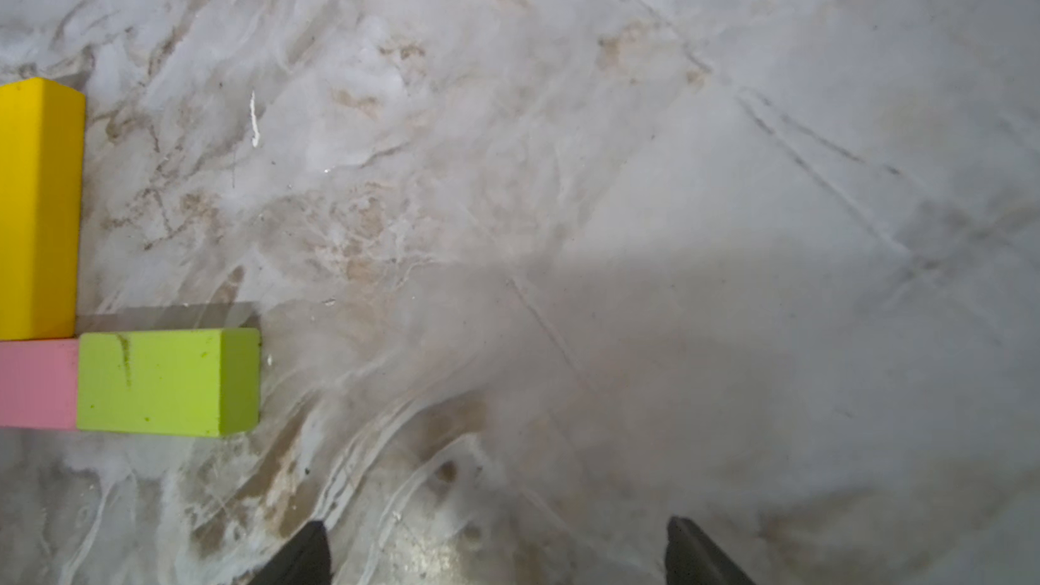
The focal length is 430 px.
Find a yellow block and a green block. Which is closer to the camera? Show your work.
Yellow block: pixel (35, 109), depth ≈ 15.5 cm
Green block: pixel (178, 380), depth ≈ 12.8 cm
Comparison: 12.8 < 15.5
Answer: green block
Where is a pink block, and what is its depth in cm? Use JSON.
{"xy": [23, 375], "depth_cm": 14.7}
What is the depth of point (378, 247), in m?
0.130
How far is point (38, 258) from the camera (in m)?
0.153
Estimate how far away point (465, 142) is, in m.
0.124
